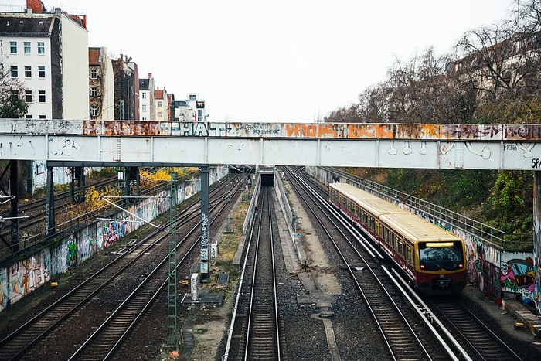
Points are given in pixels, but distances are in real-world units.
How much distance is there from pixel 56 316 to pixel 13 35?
42.0 m

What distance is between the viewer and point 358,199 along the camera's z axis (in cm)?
3469

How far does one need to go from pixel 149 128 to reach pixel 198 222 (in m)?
21.0

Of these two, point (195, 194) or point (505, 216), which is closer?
point (505, 216)

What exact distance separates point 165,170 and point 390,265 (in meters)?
34.7

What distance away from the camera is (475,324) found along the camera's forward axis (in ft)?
54.2

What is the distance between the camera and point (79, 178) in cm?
2920

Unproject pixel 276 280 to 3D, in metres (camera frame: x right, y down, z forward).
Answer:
(0.26, 4.48, 22.38)

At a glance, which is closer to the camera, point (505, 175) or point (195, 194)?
point (505, 175)

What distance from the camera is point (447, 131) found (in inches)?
685

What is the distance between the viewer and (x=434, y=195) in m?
36.2

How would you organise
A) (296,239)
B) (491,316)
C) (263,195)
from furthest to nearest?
(263,195) > (296,239) > (491,316)

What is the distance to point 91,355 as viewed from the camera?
1427cm

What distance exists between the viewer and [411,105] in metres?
47.6

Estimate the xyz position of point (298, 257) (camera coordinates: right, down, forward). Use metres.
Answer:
(1.50, 4.11, 26.70)

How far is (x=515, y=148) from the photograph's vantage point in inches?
665

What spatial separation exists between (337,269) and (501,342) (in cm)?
1028

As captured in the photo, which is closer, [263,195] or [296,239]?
[296,239]

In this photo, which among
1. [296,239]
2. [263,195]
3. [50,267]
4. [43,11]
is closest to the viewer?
[50,267]

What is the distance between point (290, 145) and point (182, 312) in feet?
23.7

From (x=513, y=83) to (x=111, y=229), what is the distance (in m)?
24.5

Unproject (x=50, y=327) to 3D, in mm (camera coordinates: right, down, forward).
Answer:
(-7069, 4721, 16141)

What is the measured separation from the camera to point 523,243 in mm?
18922
